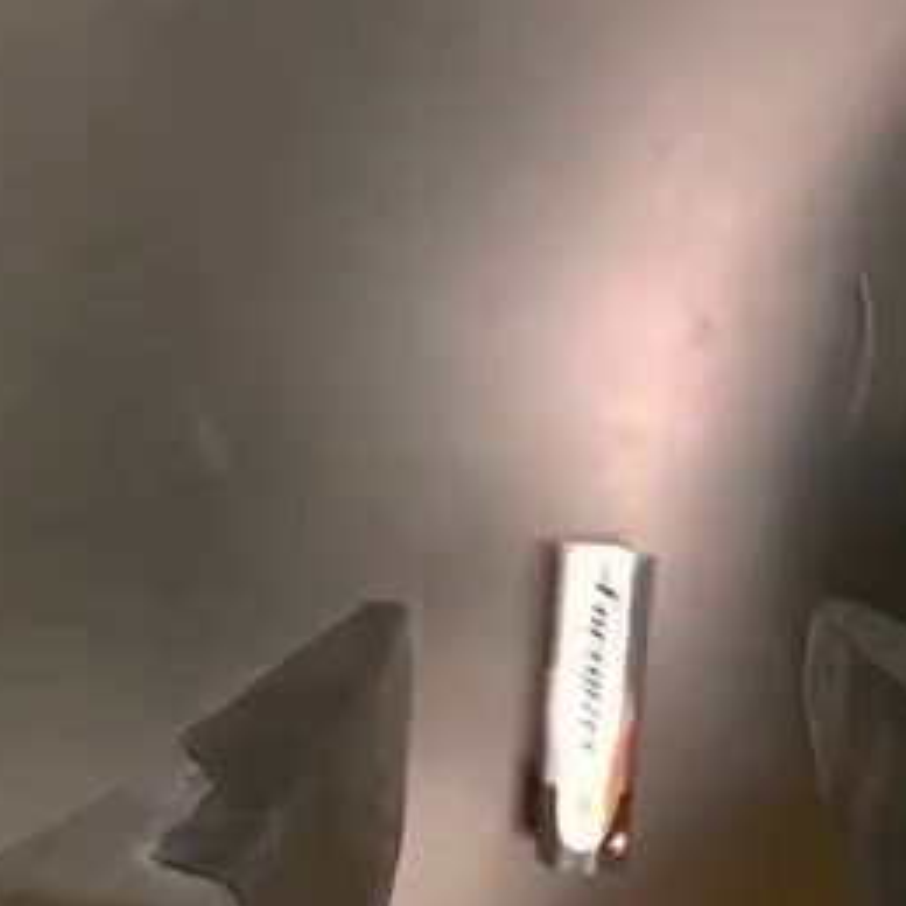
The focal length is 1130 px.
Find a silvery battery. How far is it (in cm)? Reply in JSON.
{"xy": [585, 802], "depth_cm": 18.0}
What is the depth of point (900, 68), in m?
0.193
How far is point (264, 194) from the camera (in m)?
0.172
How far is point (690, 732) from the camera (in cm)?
18.9
